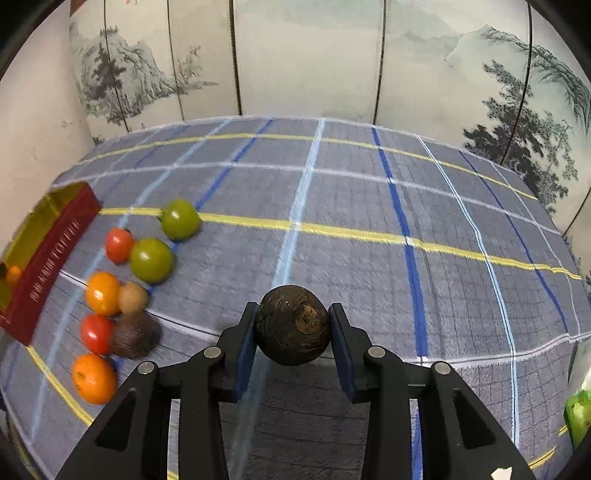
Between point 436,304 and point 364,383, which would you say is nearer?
point 364,383

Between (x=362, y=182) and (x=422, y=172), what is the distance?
112 mm

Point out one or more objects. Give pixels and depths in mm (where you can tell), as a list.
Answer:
- mandarin (93, 379)
- tin (52, 259)
- checked cloth (369, 229): 201 mm
- small tan fruit (132, 297): 133 mm

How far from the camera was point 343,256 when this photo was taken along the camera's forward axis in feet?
0.594

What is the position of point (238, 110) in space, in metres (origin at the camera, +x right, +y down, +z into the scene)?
(-0.216, -0.546, 0.739)

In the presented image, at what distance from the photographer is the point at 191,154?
32.1 cm

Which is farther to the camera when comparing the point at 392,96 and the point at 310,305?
the point at 392,96

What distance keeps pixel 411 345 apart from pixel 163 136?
0.580 metres

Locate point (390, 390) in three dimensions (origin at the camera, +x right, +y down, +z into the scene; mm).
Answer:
(29, 42, 55)

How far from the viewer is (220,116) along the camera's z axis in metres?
0.810

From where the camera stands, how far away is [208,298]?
0.157 metres

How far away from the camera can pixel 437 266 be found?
171mm

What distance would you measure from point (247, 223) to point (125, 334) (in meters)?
0.142

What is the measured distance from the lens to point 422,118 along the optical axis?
1.883 feet

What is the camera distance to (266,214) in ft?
0.707

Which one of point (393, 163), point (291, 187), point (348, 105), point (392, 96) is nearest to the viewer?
point (291, 187)

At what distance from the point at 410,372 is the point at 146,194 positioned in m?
0.328

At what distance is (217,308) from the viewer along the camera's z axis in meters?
0.152
